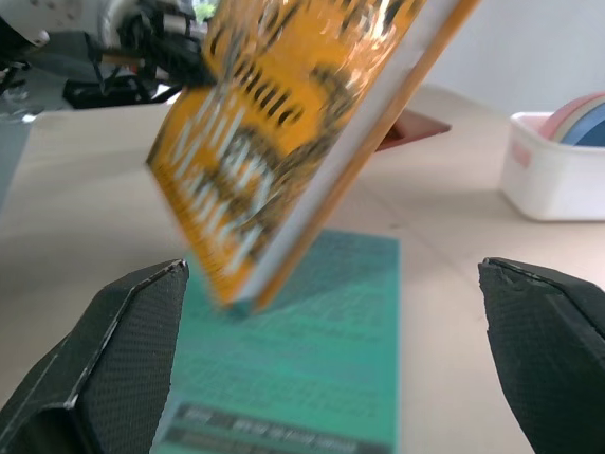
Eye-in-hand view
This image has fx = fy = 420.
is the spot at [25, 178] more distant from the lens than the spot at [187, 213]
Answer yes or no.
yes
is the spot at [236, 300] more distant from the lens than the spot at [80, 359]
Answer yes or no.
yes
What's the z-distance of the spot at [533, 328] from the camera, in inches?
about 3.1 inches
I want to know how far the spot at [118, 423] is from the camera. (Unit: inches)
about 2.5 inches
